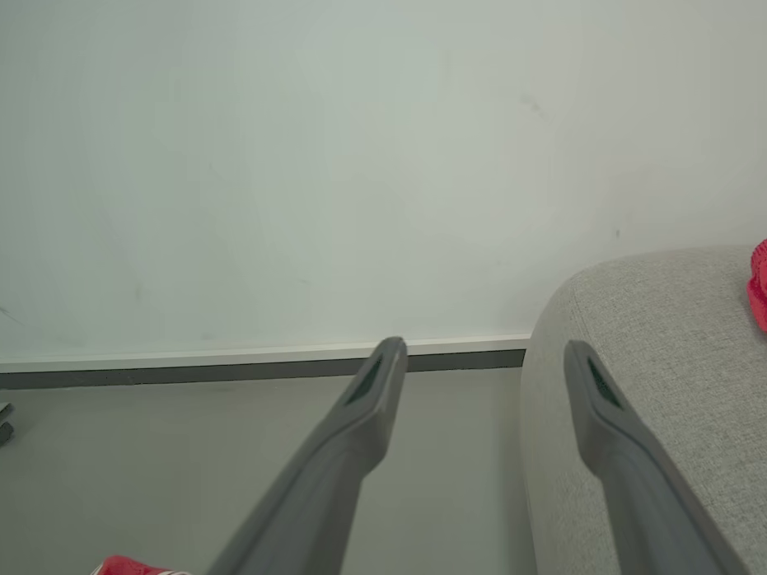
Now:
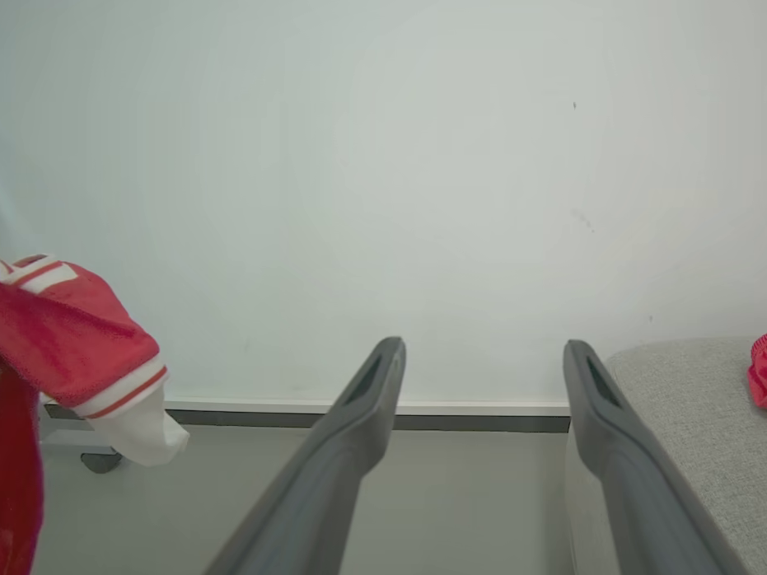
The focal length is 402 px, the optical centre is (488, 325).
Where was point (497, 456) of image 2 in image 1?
[448, 399]
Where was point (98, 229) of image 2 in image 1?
out of view
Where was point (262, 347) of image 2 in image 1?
[153, 291]
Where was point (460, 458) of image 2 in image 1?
[406, 403]
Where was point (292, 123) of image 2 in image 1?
out of view
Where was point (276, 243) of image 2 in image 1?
[140, 155]
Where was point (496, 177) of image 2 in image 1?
[417, 49]
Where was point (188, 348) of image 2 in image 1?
[64, 299]
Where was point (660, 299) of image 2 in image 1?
[627, 209]
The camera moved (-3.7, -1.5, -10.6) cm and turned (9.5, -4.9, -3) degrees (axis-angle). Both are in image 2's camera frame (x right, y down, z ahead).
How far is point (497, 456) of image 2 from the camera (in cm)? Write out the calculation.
Match in image 1: (448, 399)
Lens distortion: small
Without the rotation = (448, 399) rotated by (-9.5, 4.9, 3) degrees = (476, 469)
Shift in x = 476 − 497 = -21 px
Pixels from centre = 476 − 488 = -12 px
Depth = (focal length × move right − pixels from centre × move ahead) / shift = (402 × (-3.7) − (-12) × (-10.6)) / (-21) = (-1487.4 − 127.2) / (-21) = -1614.6 / (-21) = 76.9 cm
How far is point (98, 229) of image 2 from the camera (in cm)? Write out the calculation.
Match in image 1: out of view, so can't triangulate
Depth by eye ≈ 69.3 cm
